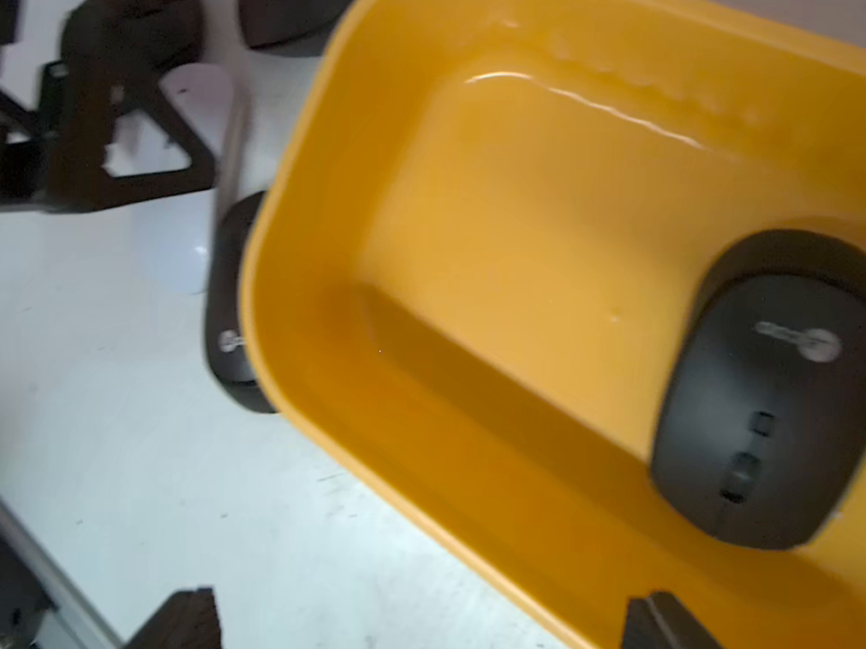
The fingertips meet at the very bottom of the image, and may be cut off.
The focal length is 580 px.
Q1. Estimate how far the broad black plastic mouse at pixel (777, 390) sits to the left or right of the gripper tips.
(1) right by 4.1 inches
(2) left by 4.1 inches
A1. (1) right by 4.1 inches

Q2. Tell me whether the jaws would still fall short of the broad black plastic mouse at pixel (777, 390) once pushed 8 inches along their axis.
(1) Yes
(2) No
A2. (2) No

